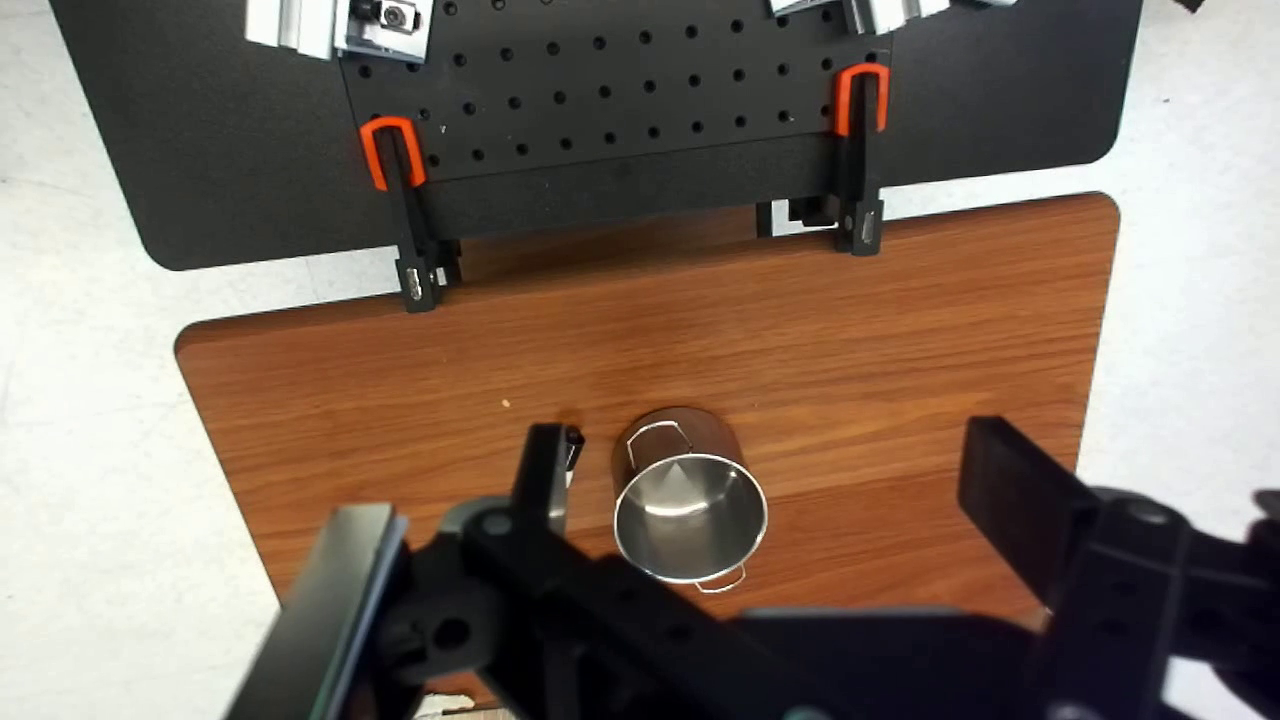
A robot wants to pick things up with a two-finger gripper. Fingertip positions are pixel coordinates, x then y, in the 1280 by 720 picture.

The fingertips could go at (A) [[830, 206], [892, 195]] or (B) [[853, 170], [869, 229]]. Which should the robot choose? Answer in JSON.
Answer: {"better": "A", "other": "too_narrow"}

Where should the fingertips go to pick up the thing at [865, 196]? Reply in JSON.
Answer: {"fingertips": [[837, 171], [892, 172]]}

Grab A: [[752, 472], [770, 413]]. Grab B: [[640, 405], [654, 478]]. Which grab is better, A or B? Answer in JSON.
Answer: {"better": "B", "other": "blocked"}

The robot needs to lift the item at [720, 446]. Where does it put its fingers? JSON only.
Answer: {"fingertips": [[653, 401], [671, 468]]}

